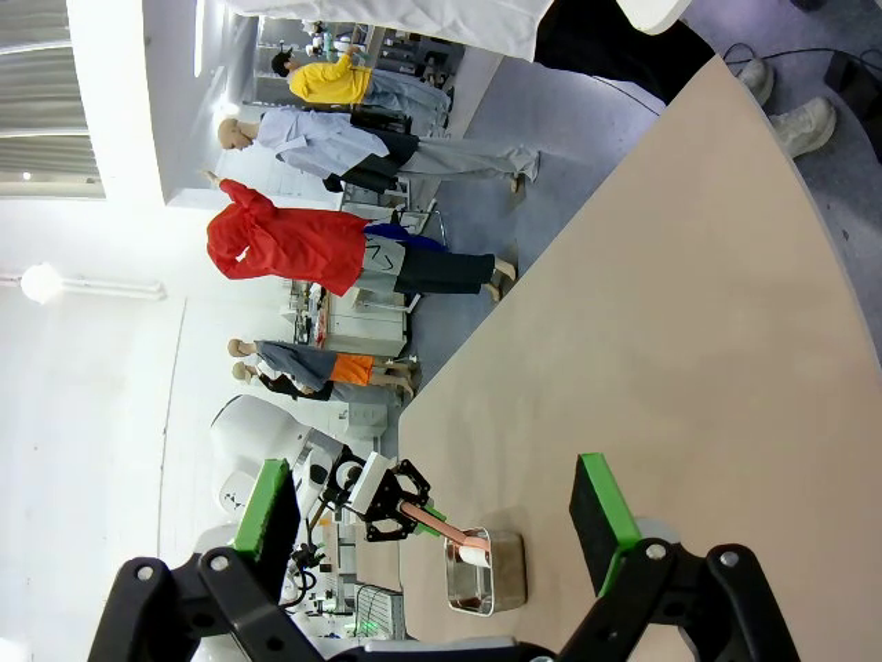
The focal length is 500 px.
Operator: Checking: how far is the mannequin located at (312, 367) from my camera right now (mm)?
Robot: around 4541 millimetres
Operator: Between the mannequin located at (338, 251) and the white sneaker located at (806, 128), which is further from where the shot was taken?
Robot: the mannequin
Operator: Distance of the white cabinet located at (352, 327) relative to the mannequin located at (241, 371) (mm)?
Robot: around 1197 millimetres
